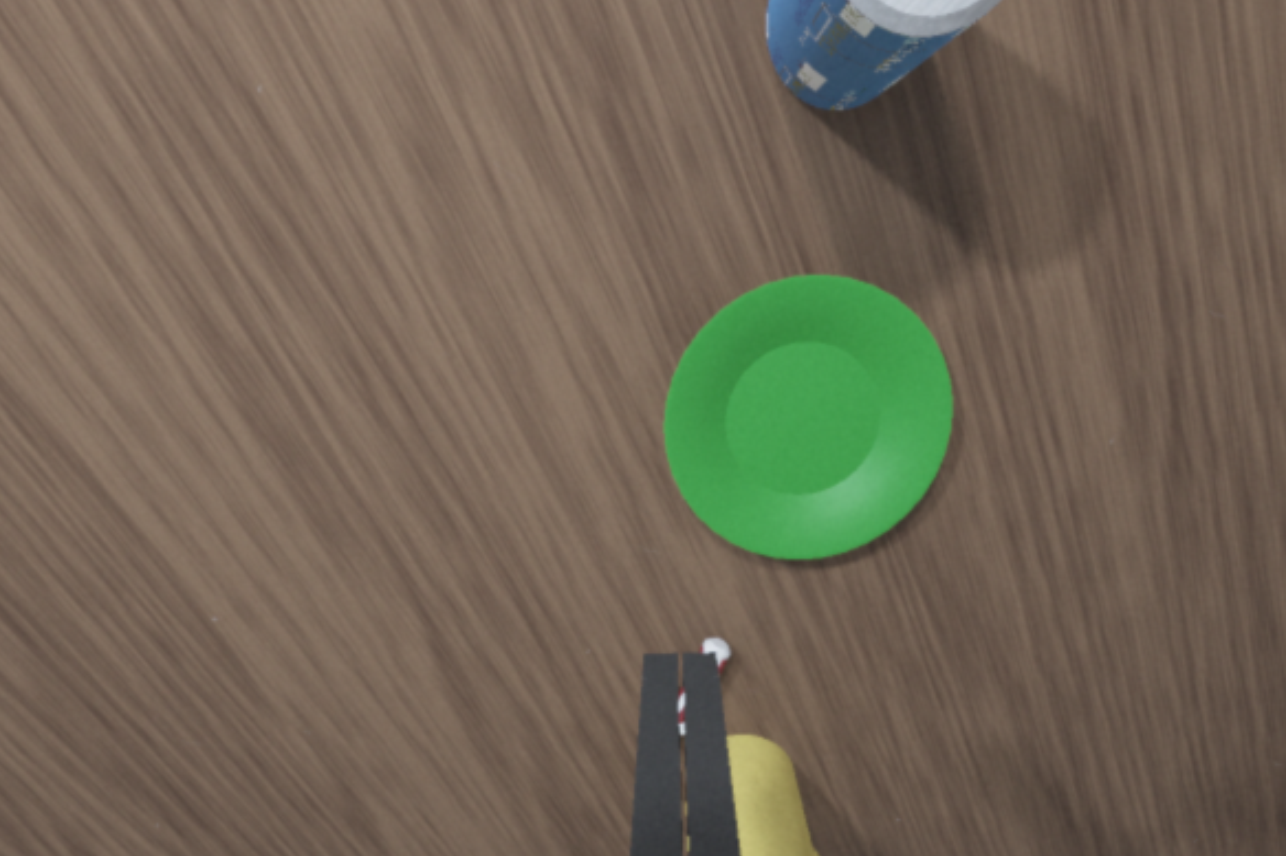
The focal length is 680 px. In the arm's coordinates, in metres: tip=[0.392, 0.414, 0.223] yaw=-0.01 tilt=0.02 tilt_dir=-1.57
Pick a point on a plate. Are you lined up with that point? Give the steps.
Plate: pixel (809, 416)
Where the gripper would land: (674, 441)
Error right in the image ≈ 0.072 m
Error up in the image ≈ 0.008 m
Image right, in the arm's axes = (cos(yaw), sin(yaw)) = (cos(-0.01), sin(-0.01)) = (1.000, -0.010)
Image up, in the arm's axes = (-sin(yaw), cos(yaw)) = (0.010, 1.000)
Move = error right × image right + error up × image up = 0.072 × (1.000, -0.010) + 0.008 × (0.010, 1.000) = (0.072, 0.007) m
Goal = tip + move = (0.392, 0.414) + (0.072, 0.007) = (0.464, 0.421) m
Length of the move = √(0.072² + 0.007²) = 0.072 m
Lined up (within 0.02 m)? 0.072 ≥ 0.02, so no
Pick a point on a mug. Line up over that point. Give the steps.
Mug: pixel (776, 835)
Where the gripper would land: (674, 441)
Error right in the image ≈ 0.050 m
Error up in the image ≈ -0.205 m
Image right, in the arm's axes = (cos(yaw), sin(yaw)) = (cos(-0.01), sin(-0.01)) = (1.000, -0.010)
Image up, in the arm's axes = (-sin(yaw), cos(yaw)) = (0.010, 1.000)
Move = error right × image right + error up × image up = 0.050 × (1.000, -0.010) + (-0.205) × (0.010, 1.000) = (0.048, -0.205) m
Goal = tip + move = (0.392, 0.414) + (0.048, -0.205) = (0.440, 0.209) m
Length of the move = √(0.048² + (-0.205)²) = 0.211 m
Already lined up (within 0.02 m)? 0.211 ≥ 0.02, so no
